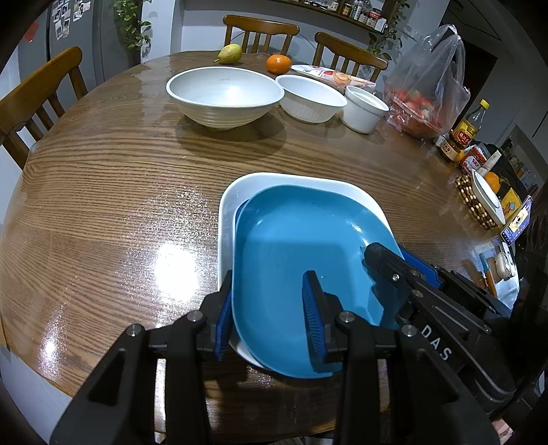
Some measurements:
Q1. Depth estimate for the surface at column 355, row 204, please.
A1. 169 mm

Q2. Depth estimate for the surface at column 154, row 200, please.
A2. 161 mm

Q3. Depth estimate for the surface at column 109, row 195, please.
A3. 151 mm

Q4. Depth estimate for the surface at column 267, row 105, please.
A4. 185 mm

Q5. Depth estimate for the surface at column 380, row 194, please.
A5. 238 mm

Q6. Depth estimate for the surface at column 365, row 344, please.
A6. 62 mm

